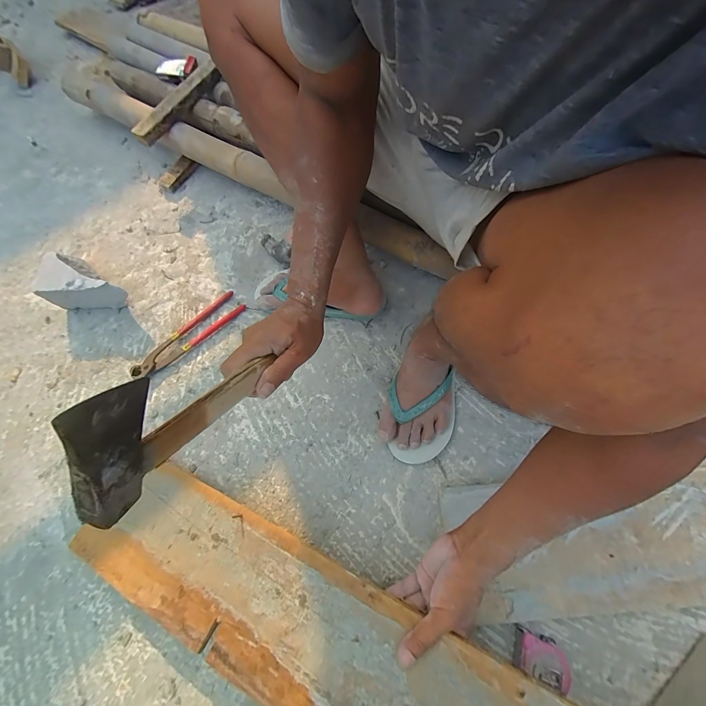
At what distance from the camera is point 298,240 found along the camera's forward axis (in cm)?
39.0

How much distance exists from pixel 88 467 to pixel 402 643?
37.9cm

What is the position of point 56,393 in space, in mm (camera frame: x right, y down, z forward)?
(-552, 76, 600)

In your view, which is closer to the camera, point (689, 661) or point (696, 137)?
point (696, 137)

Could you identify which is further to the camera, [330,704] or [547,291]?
[330,704]

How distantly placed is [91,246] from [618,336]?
948 millimetres

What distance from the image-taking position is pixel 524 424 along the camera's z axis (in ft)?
1.865

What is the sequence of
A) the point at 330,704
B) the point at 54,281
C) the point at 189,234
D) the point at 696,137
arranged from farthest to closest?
the point at 189,234 > the point at 54,281 > the point at 330,704 > the point at 696,137

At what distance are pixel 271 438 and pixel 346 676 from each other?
1.074 feet

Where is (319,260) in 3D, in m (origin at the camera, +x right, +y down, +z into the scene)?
(-0.040, -0.111, 0.388)

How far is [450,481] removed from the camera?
53.7 centimetres

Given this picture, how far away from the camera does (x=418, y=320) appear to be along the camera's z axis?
2.115 ft

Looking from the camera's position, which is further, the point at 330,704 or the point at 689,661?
the point at 689,661

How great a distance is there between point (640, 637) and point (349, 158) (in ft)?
2.464

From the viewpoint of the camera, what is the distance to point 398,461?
54.9 cm

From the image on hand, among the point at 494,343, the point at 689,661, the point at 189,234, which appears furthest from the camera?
the point at 189,234

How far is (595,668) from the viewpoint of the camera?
44.5 cm

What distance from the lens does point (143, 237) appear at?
0.745m

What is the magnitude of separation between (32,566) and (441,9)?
0.822 metres

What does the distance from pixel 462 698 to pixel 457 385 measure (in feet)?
1.321

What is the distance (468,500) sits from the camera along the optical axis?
51.9 cm

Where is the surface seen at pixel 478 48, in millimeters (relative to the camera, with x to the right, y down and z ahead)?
(68, -167, 176)

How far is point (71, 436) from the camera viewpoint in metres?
0.160
